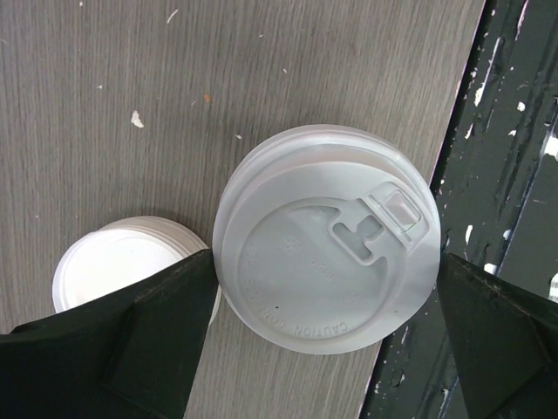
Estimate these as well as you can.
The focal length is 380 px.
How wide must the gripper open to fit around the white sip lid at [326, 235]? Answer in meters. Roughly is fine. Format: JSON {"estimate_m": 0.08}
